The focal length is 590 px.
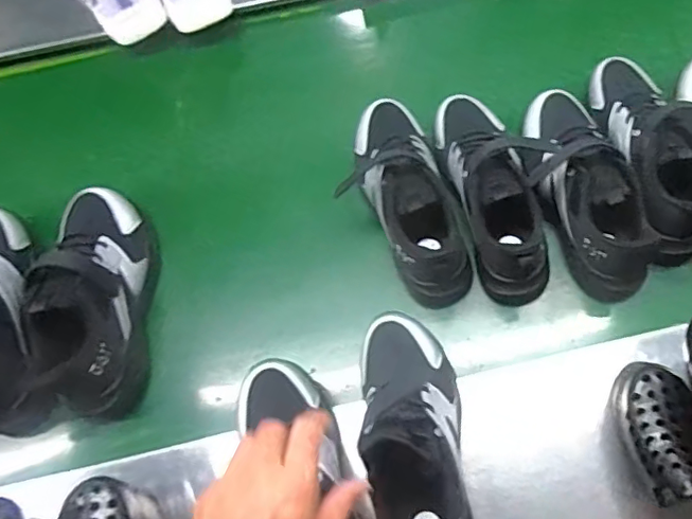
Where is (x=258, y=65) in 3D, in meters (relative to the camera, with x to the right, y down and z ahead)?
(-0.111, -0.262, 0.833)

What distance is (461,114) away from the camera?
0.70m

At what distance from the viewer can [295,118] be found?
81.3 cm

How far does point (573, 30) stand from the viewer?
790 millimetres

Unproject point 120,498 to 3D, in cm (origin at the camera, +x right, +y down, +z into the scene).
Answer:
(-19.7, 21.6, 57.3)

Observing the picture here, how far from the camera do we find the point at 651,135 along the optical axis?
59.9 centimetres

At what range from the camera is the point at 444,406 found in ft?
1.84

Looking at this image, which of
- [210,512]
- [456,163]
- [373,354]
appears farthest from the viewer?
[456,163]

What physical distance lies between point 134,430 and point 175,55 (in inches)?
18.86

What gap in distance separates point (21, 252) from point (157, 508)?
337mm

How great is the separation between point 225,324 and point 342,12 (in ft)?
1.46

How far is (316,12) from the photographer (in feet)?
2.70

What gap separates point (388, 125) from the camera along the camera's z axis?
2.329 feet

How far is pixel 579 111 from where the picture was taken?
0.69 meters

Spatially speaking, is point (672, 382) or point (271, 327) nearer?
point (672, 382)

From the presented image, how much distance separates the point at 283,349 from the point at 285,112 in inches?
12.29

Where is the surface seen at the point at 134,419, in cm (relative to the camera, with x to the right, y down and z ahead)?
(-22.5, 17.7, 69.7)

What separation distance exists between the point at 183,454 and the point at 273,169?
360 millimetres

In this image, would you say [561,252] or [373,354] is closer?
[373,354]

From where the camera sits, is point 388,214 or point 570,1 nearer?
point 388,214

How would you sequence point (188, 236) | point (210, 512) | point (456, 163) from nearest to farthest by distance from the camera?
1. point (210, 512)
2. point (456, 163)
3. point (188, 236)

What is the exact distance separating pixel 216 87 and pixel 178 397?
0.41 metres

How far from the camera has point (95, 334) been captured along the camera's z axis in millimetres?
646
